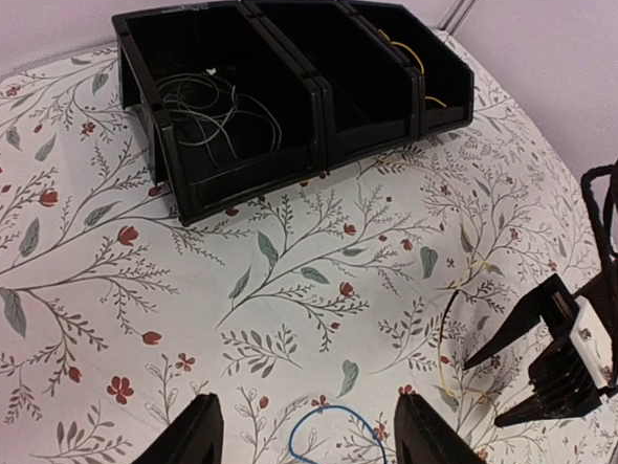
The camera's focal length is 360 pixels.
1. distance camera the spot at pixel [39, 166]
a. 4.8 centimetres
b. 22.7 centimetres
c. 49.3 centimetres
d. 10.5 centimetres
b.
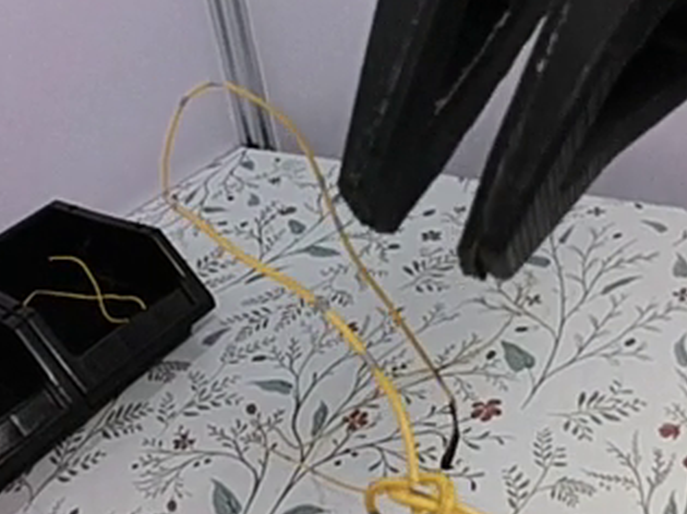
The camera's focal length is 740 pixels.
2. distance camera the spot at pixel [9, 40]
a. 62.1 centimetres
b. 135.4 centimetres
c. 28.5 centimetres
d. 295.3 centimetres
a.
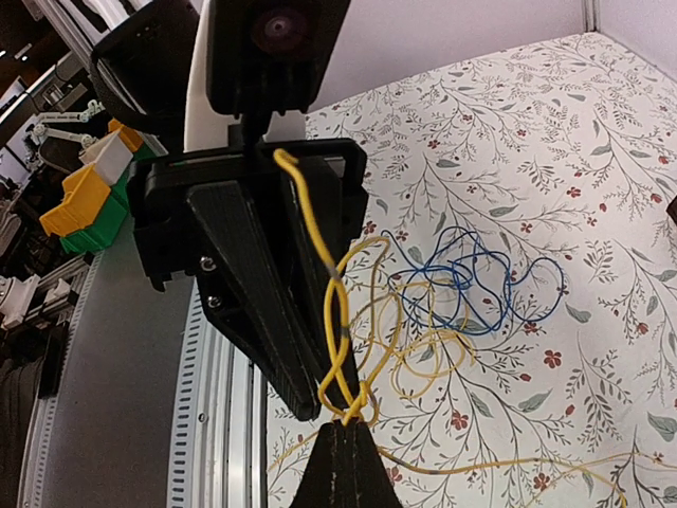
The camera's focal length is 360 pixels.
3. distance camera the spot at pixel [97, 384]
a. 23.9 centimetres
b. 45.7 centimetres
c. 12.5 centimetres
b.
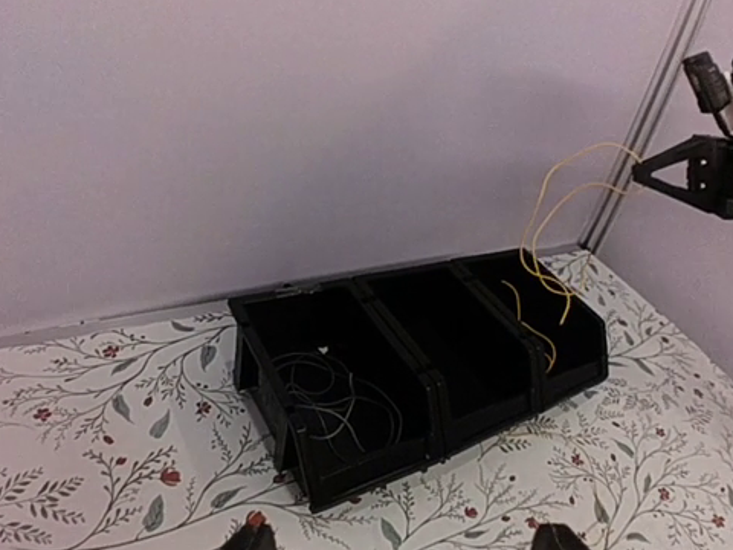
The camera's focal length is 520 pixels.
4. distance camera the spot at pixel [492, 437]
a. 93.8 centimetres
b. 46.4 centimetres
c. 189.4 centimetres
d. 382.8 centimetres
b.
